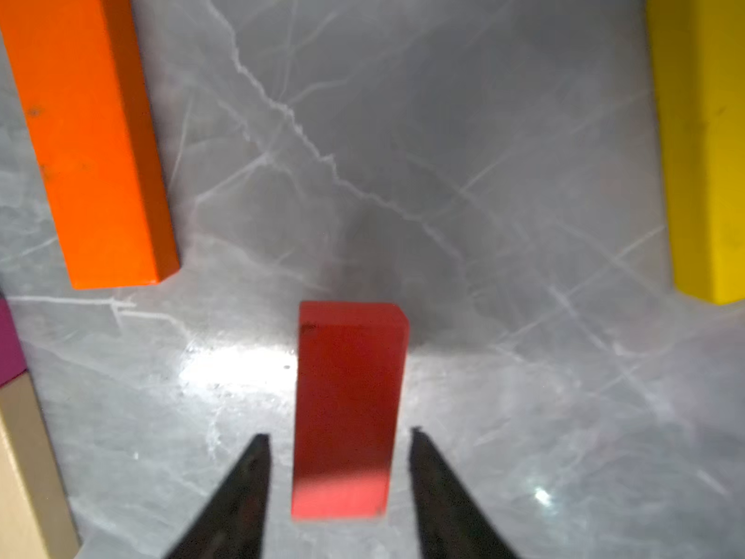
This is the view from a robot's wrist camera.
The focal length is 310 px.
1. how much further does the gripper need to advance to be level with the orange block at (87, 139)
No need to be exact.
Roughly 3 centimetres ahead of the tips.
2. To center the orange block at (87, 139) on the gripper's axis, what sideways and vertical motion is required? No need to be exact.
Shift 7 centimetres left and 8 centimetres up.
